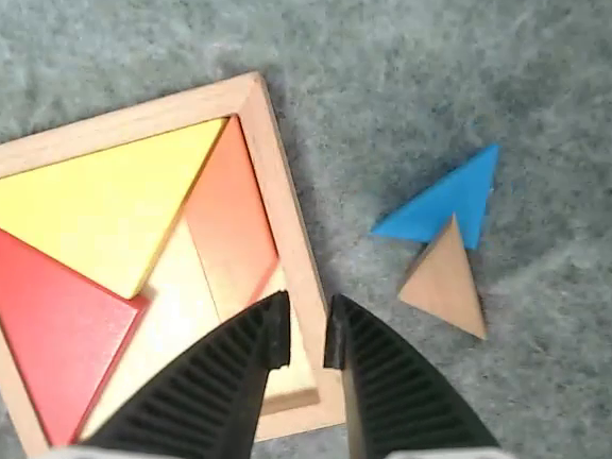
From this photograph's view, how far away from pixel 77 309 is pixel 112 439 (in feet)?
0.327

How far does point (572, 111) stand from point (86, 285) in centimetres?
16.8

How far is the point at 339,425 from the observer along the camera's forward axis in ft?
0.583

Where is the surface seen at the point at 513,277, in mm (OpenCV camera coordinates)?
(71, 17, 162)

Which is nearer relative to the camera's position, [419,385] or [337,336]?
[419,385]

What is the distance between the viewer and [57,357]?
17.1 centimetres

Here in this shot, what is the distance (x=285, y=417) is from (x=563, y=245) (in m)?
0.112

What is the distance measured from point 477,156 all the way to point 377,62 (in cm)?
4.4

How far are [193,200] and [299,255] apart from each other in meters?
0.038

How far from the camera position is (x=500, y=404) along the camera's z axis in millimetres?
170

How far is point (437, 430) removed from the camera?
0.082 m

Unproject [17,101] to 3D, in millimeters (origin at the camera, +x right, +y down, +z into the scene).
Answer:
(-97, -43, 166)

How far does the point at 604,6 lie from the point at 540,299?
94mm

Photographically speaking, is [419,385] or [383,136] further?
[383,136]

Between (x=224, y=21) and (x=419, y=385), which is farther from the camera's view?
(x=224, y=21)

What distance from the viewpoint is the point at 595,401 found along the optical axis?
16.6 centimetres

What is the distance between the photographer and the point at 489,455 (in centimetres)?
7.5

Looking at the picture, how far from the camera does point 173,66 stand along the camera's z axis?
6.25 inches

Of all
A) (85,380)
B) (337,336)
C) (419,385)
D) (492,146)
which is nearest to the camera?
(419,385)

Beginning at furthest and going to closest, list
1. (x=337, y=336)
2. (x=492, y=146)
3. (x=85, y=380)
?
(x=85, y=380)
(x=492, y=146)
(x=337, y=336)

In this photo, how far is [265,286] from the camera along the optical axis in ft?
0.528

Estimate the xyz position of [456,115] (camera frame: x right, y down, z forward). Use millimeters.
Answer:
(49, -37, 154)

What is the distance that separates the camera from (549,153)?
0.153 metres
